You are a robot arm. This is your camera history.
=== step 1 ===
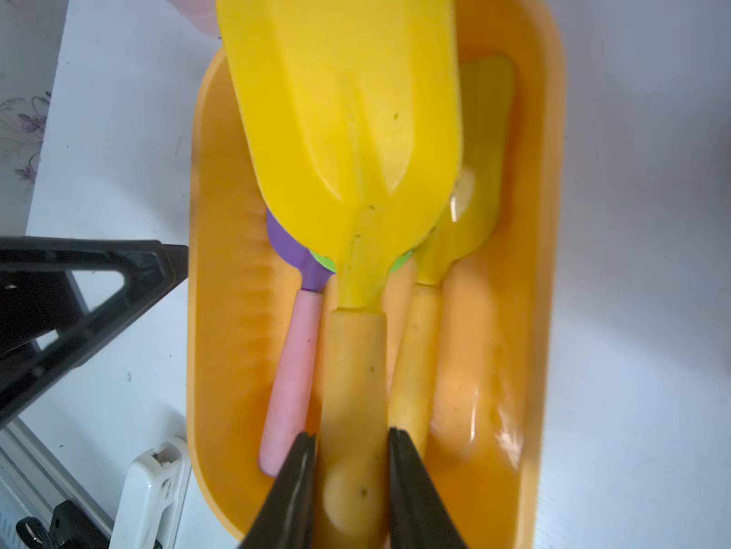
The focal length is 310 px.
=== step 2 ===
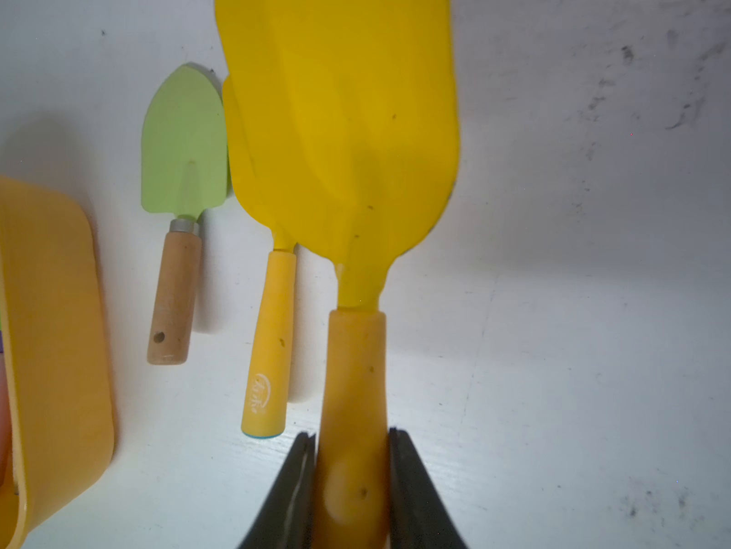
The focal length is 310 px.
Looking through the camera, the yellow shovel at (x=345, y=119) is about 3.5 in away.
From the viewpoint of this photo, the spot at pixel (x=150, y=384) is 8.9 in away.
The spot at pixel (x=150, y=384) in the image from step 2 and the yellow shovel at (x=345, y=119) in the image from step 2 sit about 9.6 in from each other.
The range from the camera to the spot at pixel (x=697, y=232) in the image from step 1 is 6.0 in.
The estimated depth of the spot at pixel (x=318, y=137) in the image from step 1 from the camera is 4.1 in.
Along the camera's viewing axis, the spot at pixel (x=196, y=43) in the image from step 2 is 8.3 in out.
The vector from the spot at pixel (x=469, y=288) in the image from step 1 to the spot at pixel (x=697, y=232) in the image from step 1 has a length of 3.9 in.
